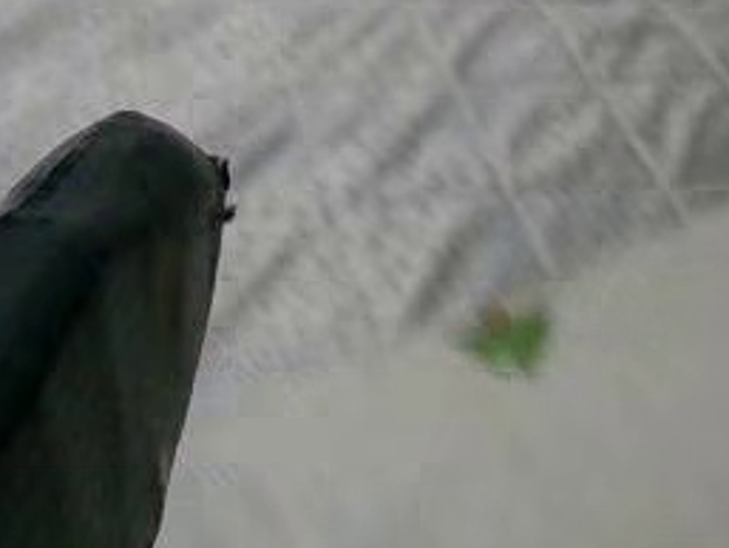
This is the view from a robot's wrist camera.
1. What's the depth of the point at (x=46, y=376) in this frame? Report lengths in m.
0.069
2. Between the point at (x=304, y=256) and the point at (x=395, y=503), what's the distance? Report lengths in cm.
24.5
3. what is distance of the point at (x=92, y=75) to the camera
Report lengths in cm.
65.2
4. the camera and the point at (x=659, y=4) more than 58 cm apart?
yes
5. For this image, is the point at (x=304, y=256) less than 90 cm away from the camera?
yes
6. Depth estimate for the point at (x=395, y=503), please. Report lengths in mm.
344
